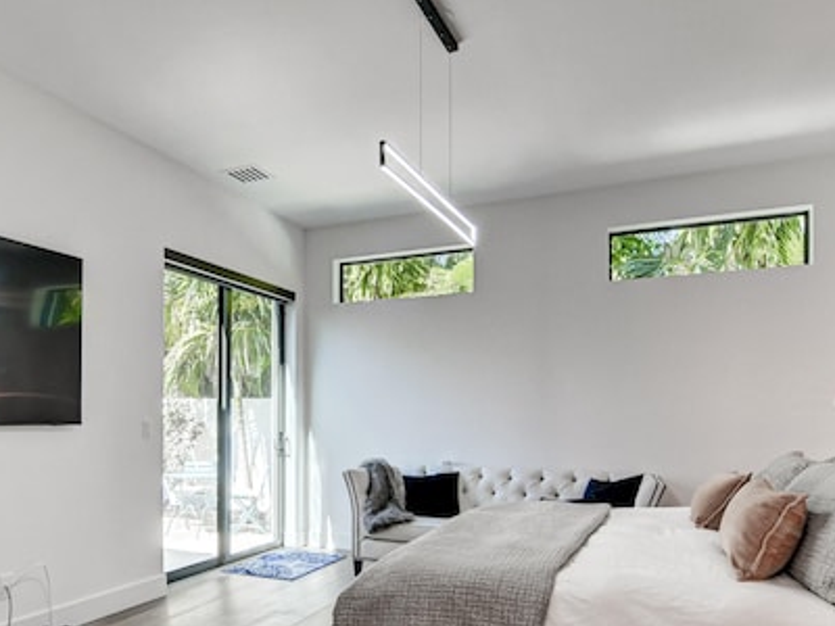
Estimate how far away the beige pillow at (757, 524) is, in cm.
196.9
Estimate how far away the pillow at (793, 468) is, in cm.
281.3
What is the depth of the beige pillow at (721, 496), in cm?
290.2
